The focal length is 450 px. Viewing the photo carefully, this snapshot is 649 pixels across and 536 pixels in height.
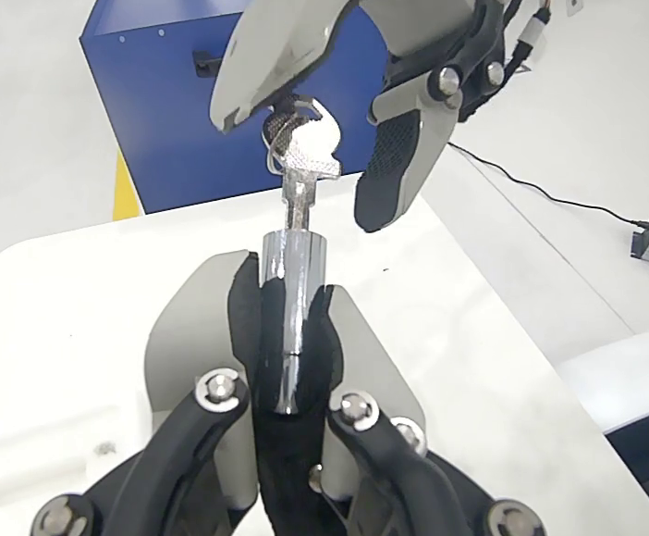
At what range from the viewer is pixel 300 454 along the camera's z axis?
0.11 metres

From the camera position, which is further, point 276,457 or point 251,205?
point 251,205

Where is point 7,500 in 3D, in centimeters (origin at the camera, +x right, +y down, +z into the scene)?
(-24.6, 18.0, 30.7)

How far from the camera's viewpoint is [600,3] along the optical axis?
10.109ft

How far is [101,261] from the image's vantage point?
549 millimetres

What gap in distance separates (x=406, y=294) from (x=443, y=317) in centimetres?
4.7

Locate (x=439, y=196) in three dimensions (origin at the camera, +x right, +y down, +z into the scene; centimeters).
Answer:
(41.3, -25.5, 164.9)

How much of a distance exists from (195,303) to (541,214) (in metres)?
1.66

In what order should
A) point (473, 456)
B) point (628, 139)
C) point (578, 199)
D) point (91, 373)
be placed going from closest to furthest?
point (473, 456), point (91, 373), point (578, 199), point (628, 139)

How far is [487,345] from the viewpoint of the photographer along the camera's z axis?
1.463 feet

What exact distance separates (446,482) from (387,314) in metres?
0.40

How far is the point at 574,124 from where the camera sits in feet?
6.52

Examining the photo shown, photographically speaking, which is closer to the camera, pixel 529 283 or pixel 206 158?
pixel 206 158

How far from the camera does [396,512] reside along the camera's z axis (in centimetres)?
7.1

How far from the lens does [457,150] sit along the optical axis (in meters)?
1.87

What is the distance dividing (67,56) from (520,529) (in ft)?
11.52

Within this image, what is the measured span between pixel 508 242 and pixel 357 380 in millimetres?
1492

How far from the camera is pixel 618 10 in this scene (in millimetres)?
2964

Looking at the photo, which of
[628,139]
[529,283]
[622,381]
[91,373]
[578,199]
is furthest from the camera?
[628,139]

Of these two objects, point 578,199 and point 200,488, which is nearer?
point 200,488

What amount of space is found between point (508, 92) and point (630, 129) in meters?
0.56

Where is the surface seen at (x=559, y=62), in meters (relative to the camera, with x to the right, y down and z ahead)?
(1.244, -1.085, 2.448)

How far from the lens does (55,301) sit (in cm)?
50.1
